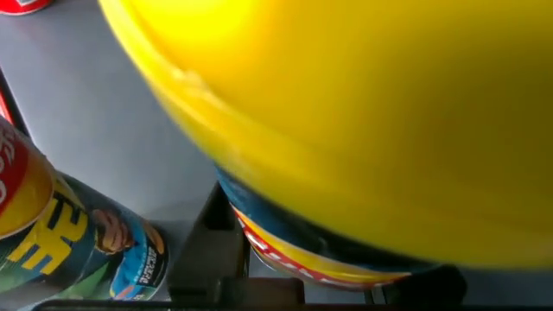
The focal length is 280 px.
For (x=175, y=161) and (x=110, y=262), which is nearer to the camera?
(x=110, y=262)

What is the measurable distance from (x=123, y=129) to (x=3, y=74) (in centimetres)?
14.6

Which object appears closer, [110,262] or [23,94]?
[110,262]

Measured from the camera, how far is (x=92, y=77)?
0.294 metres

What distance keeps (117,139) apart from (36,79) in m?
0.120

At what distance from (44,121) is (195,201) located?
6.68 inches

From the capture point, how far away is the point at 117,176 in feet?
0.799

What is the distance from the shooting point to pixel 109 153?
0.832 ft

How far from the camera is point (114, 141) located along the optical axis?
26.0 centimetres

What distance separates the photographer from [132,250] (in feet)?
0.530

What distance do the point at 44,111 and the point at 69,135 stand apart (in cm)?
4.0

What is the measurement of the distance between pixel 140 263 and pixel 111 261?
2.9cm

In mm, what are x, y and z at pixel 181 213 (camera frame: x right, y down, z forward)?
(-78, 49, 231)

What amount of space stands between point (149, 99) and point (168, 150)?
0.065 m

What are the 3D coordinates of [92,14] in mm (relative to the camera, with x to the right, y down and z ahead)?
(-226, -171, 342)

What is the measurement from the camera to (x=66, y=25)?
1.080ft

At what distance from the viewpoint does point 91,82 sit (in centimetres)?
29.1

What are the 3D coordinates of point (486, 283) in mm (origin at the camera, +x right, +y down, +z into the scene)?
(159, 99, 214)

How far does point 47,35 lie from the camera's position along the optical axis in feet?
1.043

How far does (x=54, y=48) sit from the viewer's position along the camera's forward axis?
0.309 metres
